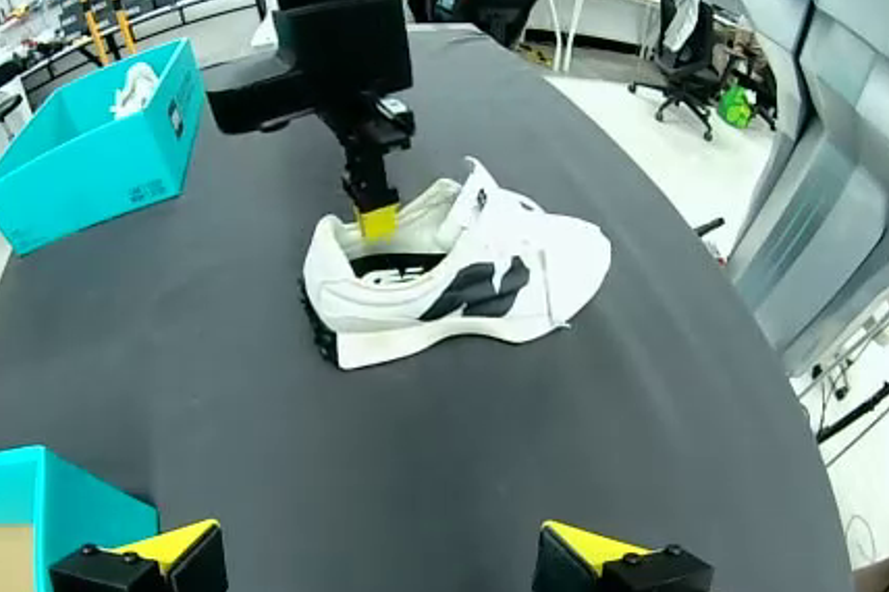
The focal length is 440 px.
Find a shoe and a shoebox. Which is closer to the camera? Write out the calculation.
Shoe: pixel (476, 260), depth ≈ 32.1 cm
Shoebox: pixel (79, 167), depth ≈ 42.1 cm
Compare the depths: 32.1 < 42.1
Answer: shoe
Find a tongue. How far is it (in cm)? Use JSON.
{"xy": [480, 187], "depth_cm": 30.6}
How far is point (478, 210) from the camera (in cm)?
31.0
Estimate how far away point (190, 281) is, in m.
0.43
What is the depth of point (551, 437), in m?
0.33
